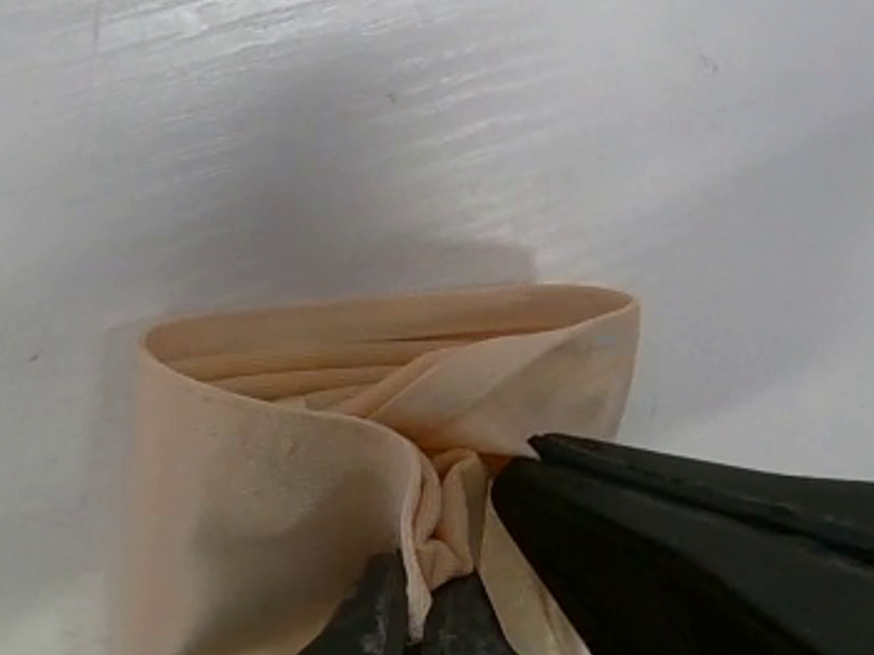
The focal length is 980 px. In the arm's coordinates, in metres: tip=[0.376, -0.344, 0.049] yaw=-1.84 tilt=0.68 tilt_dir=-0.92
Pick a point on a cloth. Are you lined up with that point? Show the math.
Cloth: pixel (314, 437)
Spot straight below the gripper: (347, 499)
Gap right in the image ≈ -0.013 m
Gap up in the image ≈ 0.022 m
Image right, in the arm's axes = (cos(yaw), sin(yaw)) = (cos(-1.84), sin(-1.84)) = (-0.266, -0.964)
Image up, in the arm's axes = (-sin(yaw), cos(yaw)) = (0.964, -0.266)
Move = gap right × image right + gap up × image up = -0.013 × (-0.266, -0.964) + 0.022 × (0.964, -0.266) = (0.025, 0.007) m
New position = tip + move = (0.376, -0.344) + (0.025, 0.007) = (0.401, -0.337) m
Length of the move = √(0.025² + 0.007²) = 0.026 m
Lined up (within 0.02 m)? 0.026 ≥ 0.02, so no
